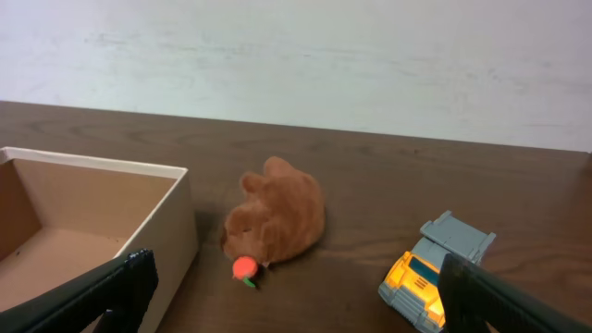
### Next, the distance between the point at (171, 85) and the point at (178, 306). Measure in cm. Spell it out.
Forty-six centimetres

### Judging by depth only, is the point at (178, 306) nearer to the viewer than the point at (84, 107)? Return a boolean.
True

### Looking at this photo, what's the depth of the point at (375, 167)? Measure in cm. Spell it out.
Forty-nine centimetres

